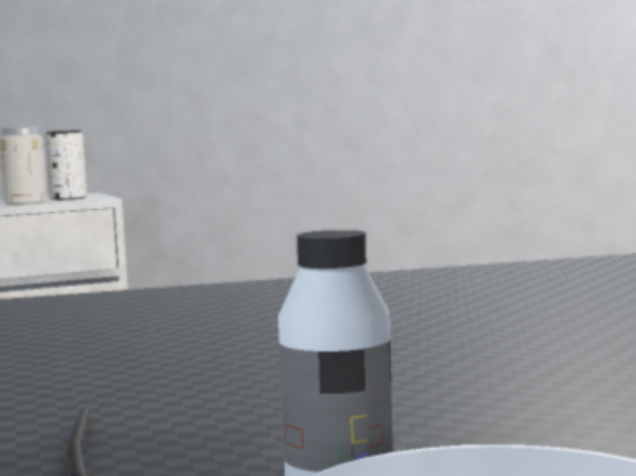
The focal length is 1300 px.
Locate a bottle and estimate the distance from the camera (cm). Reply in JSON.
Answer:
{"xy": [334, 358], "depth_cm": 54.3}

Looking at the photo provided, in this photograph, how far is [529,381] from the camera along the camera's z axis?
0.765 metres

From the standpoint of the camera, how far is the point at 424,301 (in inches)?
41.51

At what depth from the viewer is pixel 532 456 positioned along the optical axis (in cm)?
54.5

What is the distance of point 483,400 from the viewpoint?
724 mm
